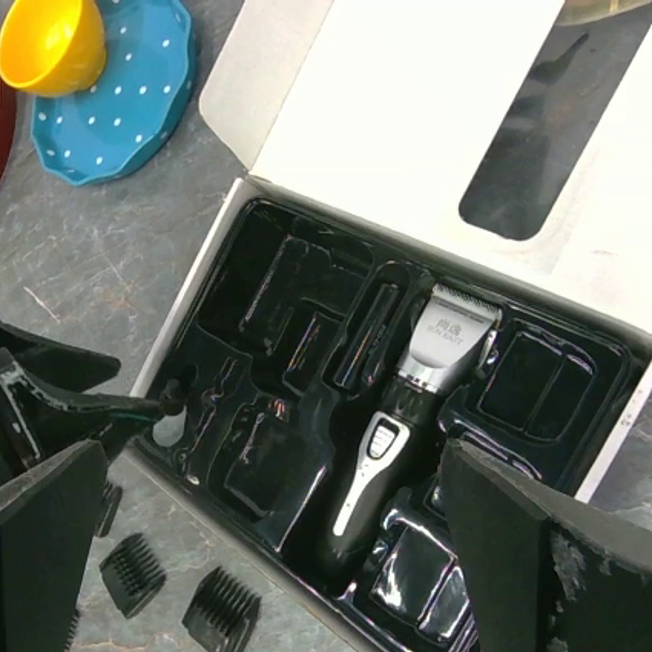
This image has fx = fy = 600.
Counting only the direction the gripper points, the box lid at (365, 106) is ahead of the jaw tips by 270 mm.
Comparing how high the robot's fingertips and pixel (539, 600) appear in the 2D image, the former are higher.
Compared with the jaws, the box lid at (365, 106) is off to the right.
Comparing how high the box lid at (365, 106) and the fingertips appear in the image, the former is higher.
